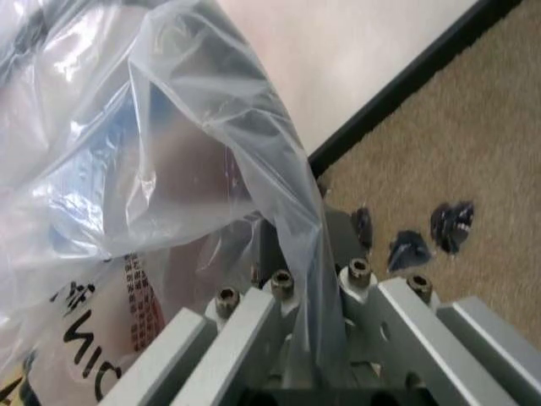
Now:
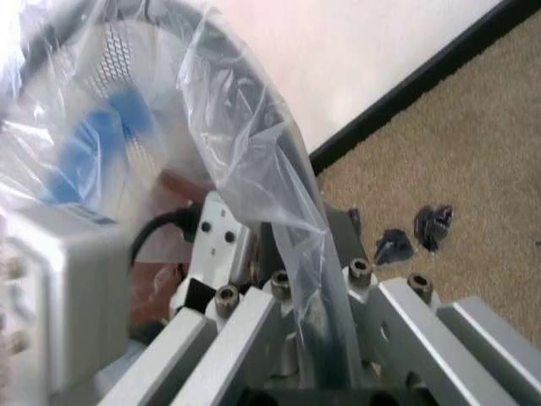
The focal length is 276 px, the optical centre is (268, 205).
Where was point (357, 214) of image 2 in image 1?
[368, 214]
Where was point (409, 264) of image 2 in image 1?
[426, 269]
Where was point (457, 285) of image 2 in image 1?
[481, 292]
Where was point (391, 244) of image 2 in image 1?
[406, 247]
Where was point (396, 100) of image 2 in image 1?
[406, 83]
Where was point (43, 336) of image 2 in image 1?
out of view
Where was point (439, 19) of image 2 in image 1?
out of view
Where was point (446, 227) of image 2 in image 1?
[467, 226]
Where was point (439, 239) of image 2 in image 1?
[459, 241]
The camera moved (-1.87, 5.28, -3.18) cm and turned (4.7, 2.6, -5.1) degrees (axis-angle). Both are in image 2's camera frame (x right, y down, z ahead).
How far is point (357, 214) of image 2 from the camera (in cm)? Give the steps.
Match in image 1: (368, 214)
Lens distortion: small
With the camera's turn undone = (368, 214) rotated by (-4.7, -2.6, 5.1) degrees = (353, 245)
Disparity in y = 245 - 214 = 31 px
Pixels from centre = 245 - 205 = 40 px
Depth = (focal length * move down - pixels from centre * move ahead) / disparity = (276 * 5.28 - 40 * (-3.18)) / 31 = (1457.28 - (-127.2)) / 31 = 1584.48 / 31 = 51.1 cm
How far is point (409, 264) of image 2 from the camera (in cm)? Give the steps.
Match in image 1: (426, 269)
Lens distortion: small, but non-square pixels can throw off triangulation
Estimated depth: about 43.1 cm
